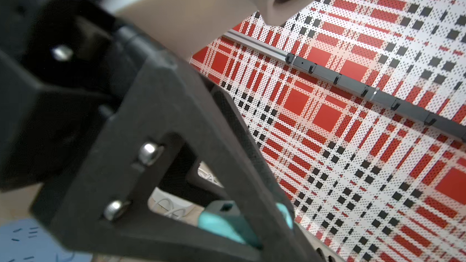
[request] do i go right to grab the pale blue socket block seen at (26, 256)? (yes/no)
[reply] No
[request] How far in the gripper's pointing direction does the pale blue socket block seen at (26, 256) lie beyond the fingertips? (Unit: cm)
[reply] 7.4 centimetres
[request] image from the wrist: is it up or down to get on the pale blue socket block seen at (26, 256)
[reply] Down
